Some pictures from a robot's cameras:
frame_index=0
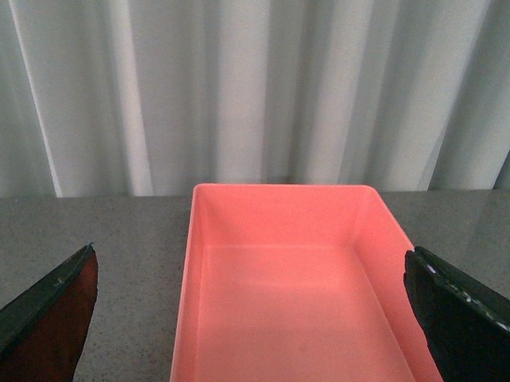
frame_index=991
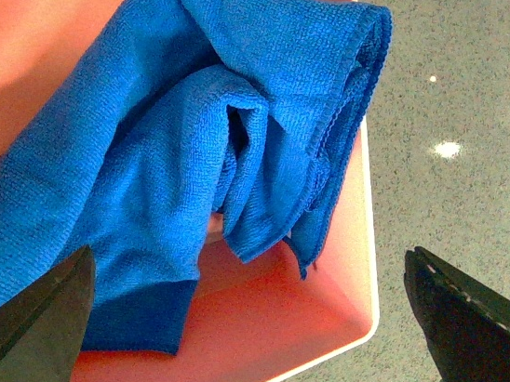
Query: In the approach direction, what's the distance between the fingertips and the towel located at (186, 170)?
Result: I'd say 87 mm.
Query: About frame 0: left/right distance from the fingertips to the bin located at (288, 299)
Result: Maybe 83 mm right.
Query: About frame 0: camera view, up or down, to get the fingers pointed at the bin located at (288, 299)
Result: Nudge it down.
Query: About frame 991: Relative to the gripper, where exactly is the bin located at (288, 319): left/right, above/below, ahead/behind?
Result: Head 38 mm right, 125 mm down and 79 mm forward.
